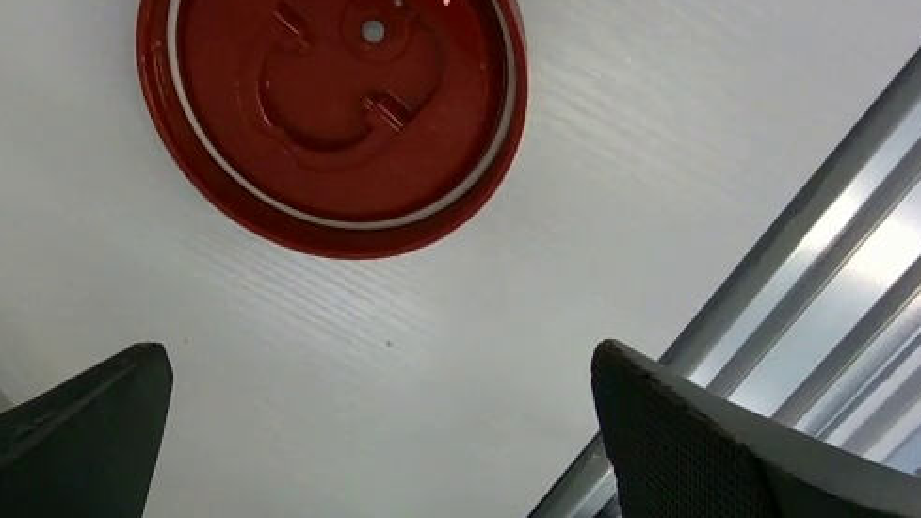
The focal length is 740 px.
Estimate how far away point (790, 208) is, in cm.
25.2
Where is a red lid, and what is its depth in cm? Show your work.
Position in the image: (332, 55)
Edge pixels: (140, 62), (524, 62)
Size in pixels = 524 - 140 = 384 px
Actual size ≈ 11.4 cm
Depth = focal length * actual size / size in pixels = 740 * 11.4 / 384 = 22.0 cm
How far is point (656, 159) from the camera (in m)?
0.247
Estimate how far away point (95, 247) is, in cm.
27.5
